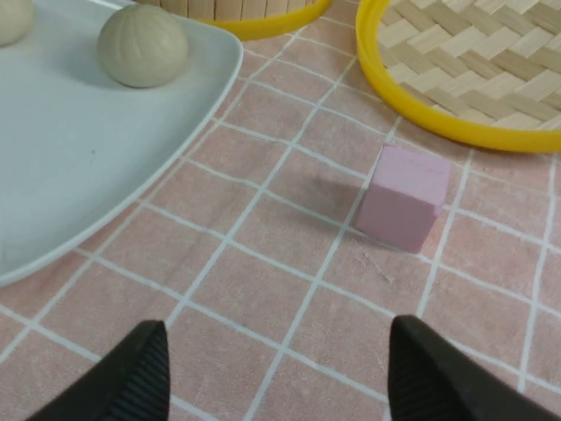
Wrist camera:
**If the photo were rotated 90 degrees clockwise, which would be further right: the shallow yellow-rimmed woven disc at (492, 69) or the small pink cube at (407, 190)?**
the shallow yellow-rimmed woven disc

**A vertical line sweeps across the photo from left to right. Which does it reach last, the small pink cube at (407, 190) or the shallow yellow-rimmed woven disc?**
the shallow yellow-rimmed woven disc

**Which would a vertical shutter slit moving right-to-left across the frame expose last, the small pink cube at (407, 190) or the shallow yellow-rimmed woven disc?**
the small pink cube

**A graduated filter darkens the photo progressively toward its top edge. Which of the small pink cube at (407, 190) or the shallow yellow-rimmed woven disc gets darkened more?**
the shallow yellow-rimmed woven disc

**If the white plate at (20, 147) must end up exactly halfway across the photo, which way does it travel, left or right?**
right

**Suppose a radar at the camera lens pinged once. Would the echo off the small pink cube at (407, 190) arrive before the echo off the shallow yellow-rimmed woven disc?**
yes

